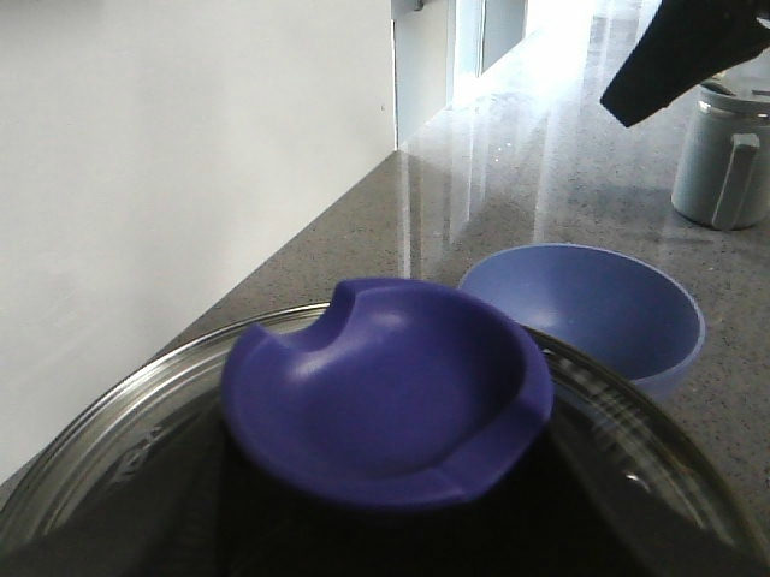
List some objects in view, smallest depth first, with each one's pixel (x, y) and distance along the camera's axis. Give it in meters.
- blue bowl: [403, 394], 0.121 m
- blue bowl: [621, 310], 0.433 m
- metal cup: [722, 182], 0.559 m

